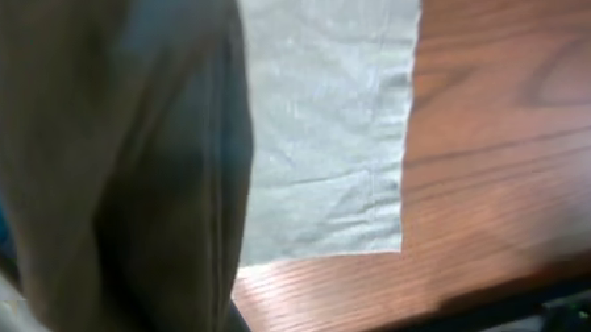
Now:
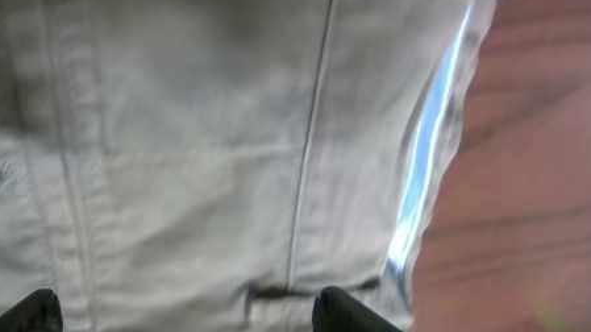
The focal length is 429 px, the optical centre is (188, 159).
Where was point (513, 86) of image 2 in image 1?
[436, 70]
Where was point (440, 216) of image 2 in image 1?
[410, 151]
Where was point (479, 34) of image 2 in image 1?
[413, 43]
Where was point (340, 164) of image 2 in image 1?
[349, 117]
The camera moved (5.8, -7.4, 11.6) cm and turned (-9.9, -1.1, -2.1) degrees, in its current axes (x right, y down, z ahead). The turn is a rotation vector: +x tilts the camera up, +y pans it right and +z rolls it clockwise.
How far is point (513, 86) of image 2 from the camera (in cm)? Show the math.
Match in image 1: (436, 70)
Lens distortion: small
Without the rotation = (436, 70) rotated by (9.9, 1.1, 2.1) degrees = (465, -2)
Disparity in y = -2 − 86 = -88 px
Pixels from centre = -2 − 159 = -161 px
Depth = (focal length × move down − pixels from centre × move ahead) ÷ disparity = (429 × (-7.4) − (-161) × 11.6) ÷ (-88) = (-3174.6 − (-1867.6)) ÷ (-88) = -1307 ÷ (-88) = 14.9 cm
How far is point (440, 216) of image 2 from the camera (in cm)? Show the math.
Match in image 1: (410, 151)
Lens distortion: small
Without the rotation = (410, 151) rotated by (9.9, 1.1, 2.1) degrees = (426, 84)
Disparity in y = 84 − 216 = -132 px
Pixels from centre = 84 − 159 = -75 px
Depth = (focal length × move down − pixels from centre × move ahead) ÷ disparity = (429 × (-7.4) − (-75) × 11.6) ÷ (-132) = (-3174.6 − (-870)) ÷ (-132) = -2304.6 ÷ (-132) = 17.5 cm
